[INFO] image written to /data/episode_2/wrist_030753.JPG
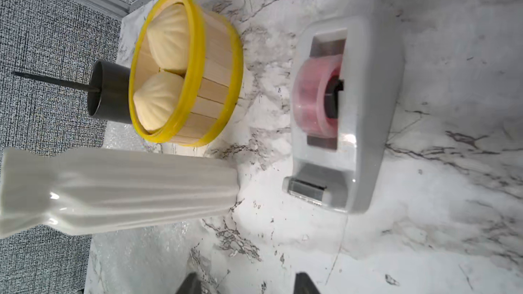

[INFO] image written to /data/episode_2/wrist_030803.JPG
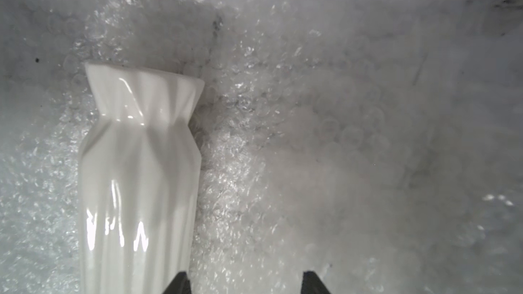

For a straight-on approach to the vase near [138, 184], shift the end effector 53 millimeters to the left and 24 millimeters up.
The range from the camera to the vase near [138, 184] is 114 millimeters.
